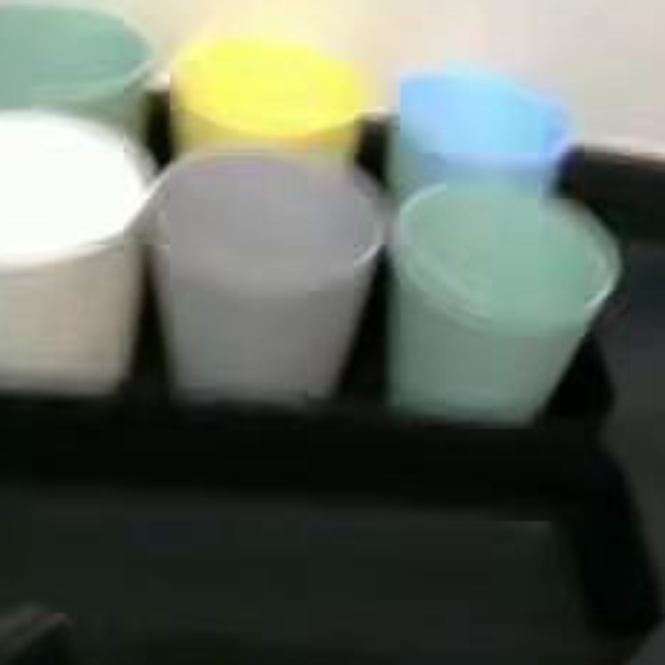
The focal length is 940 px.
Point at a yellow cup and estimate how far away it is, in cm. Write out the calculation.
Position in the image: (266, 93)
Endpoints: (174, 92), (369, 105)
Apparent size = √((369 - 174)² + (105 - 92)²) = 195 px
Physical size ≈ 7.1 cm
Distance = focal length · physical size / apparent size = 940 · 7.1 / 195 = 34.2 cm
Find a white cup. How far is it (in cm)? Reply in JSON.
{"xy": [10, 194], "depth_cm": 27.6}
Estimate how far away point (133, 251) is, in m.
0.28
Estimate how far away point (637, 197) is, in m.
0.46
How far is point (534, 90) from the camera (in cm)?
42.8
